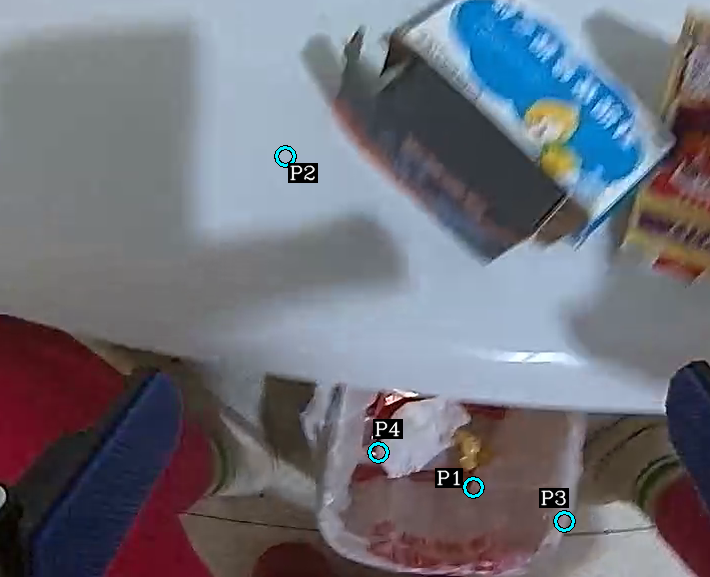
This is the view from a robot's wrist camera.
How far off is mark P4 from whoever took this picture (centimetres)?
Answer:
About 66.6 centimetres
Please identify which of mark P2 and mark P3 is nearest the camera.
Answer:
Mark P2
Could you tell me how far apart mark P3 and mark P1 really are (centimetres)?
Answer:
About 14.2 centimetres
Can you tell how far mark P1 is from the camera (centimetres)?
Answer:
About 65.1 centimetres
